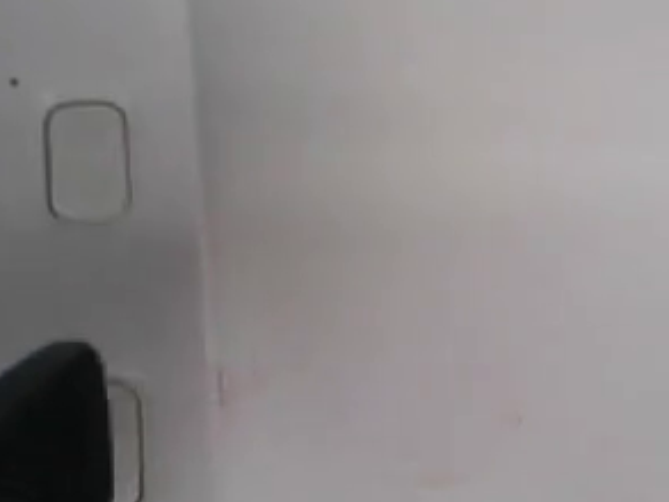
The depth of the point at x=533, y=90 is 21.5 cm.
The depth of the point at x=418, y=112 is 21.1 cm.
The depth of the point at x=494, y=272 is 20.8 cm.
The depth of the point at x=94, y=245 is 17.0 cm.
The depth of the point at x=633, y=452 is 20.6 cm.
The depth of the point at x=542, y=30 is 21.7 cm.
The picture puts the point at x=92, y=338 at a depth of 16.8 cm.
Between the point at x=533, y=90 and the point at x=633, y=452, the distance is 7.1 cm.
